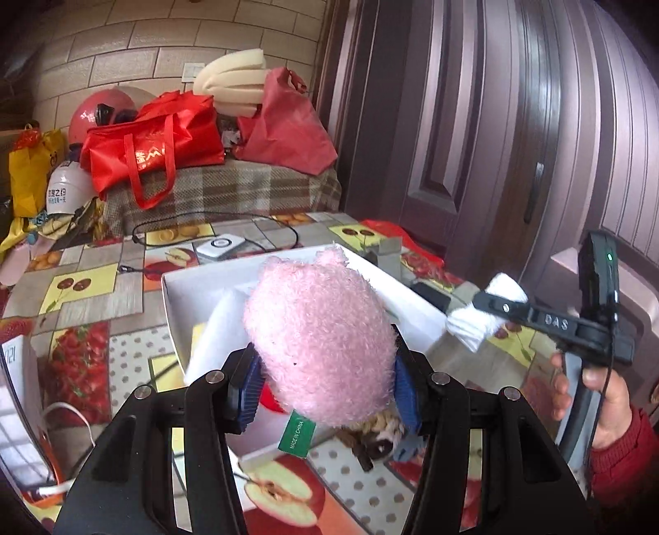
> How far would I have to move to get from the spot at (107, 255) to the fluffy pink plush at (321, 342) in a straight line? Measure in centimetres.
50.7
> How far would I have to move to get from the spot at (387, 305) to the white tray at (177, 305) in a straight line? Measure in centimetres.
30.3
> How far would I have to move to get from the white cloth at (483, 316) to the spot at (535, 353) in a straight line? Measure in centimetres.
23.5
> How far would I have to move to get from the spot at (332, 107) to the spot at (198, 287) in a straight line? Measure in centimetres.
79.9
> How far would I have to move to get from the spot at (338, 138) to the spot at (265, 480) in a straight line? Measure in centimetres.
93.7
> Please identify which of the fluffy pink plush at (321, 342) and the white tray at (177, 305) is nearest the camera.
fluffy pink plush
